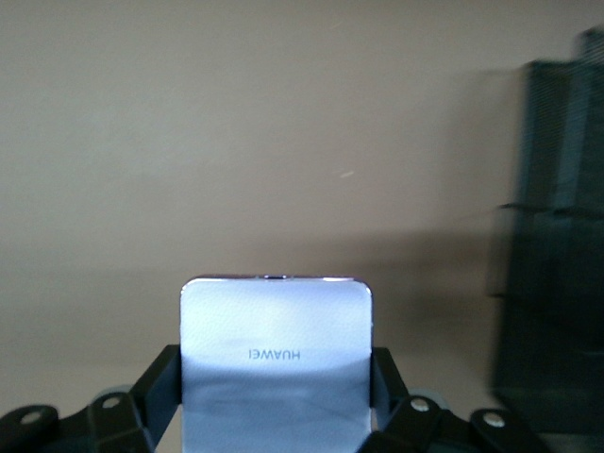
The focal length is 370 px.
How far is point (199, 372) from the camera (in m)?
0.136
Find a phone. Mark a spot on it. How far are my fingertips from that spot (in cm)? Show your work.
Where the fingertips would meet: at (280, 360), depth ≈ 16.4 cm
Phone: at (276, 348), depth ≈ 13.6 cm
Forward = object depth - fingertip depth = 13.6 - 16.4 = -2.8 cm
Right of the fingertips ≈ 0.0 cm
Down from the fingertips ≈ -1.5 cm
Distance = sqrt(forward^2 + right^2 + down^2) = sqrt((-2.8)^2 + 0.0^2 + (-1.5)^2) = 3.2 cm
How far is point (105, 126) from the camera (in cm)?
33.2
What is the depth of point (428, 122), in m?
0.341
